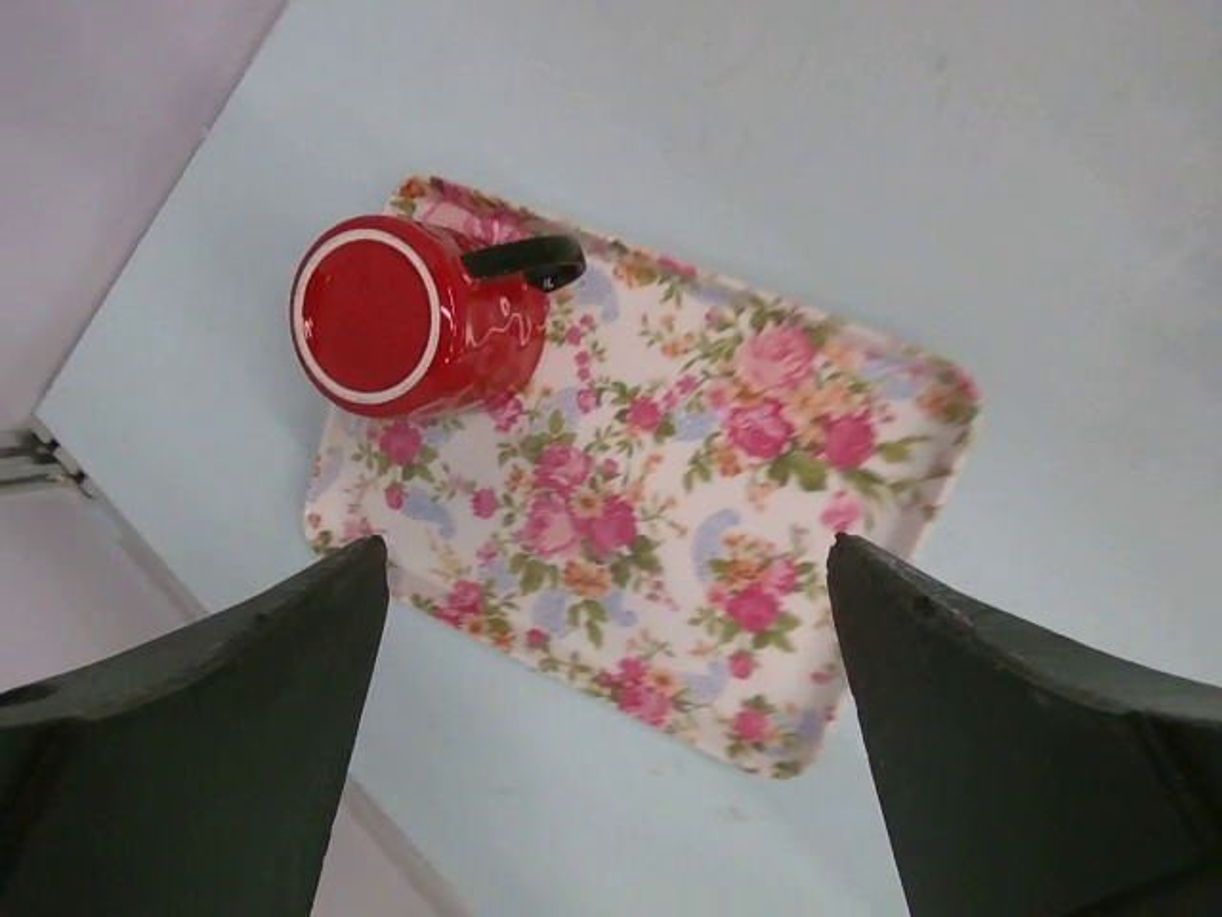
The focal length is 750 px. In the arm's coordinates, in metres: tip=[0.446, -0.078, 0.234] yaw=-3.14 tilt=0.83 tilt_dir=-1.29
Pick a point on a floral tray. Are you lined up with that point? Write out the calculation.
Floral tray: pixel (625, 526)
Going straight down, the gripper lands at: (743, 459)
Error right in the image ≈ -0.058 m
Error up in the image ≈ -0.034 m
Image right, in the arm's axes = (cos(yaw), sin(yaw)) = (cos(-3.14), sin(-3.14)) = (-1.000, -0.002)
Image up, in the arm's axes = (-sin(yaw), cos(yaw)) = (0.002, -1.000)
Move = error right × image right + error up × image up = -0.058 × (-1.000, -0.002) + (-0.034) × (0.002, -1.000) = (0.058, 0.034) m
Goal = tip + move = (0.446, -0.078) + (0.058, 0.034) = (0.504, -0.044) m
Distance to move = √(0.058² + 0.034²) = 0.067 m
Lined up (within 0.02 m)? 0.067 ≥ 0.02, so no
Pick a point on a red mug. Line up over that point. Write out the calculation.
Red mug: pixel (417, 319)
Going straight down, the gripper lands at: (743, 459)
Error right in the image ≈ -0.116 m
Error up in the image ≈ 0.061 m
Image right, in the arm's axes = (cos(yaw), sin(yaw)) = (cos(-3.14), sin(-3.14)) = (-1.000, -0.002)
Image up, in the arm's axes = (-sin(yaw), cos(yaw)) = (0.002, -1.000)
Move = error right × image right + error up × image up = -0.116 × (-1.000, -0.002) + 0.061 × (0.002, -1.000) = (0.116, -0.061) m
Goal = tip + move = (0.446, -0.078) + (0.116, -0.061) = (0.562, -0.139) m
Distance to move = √(0.116² + (-0.061)²) = 0.131 m
Lined up before moving (within 0.02 m)? 0.131 ≥ 0.02, so no
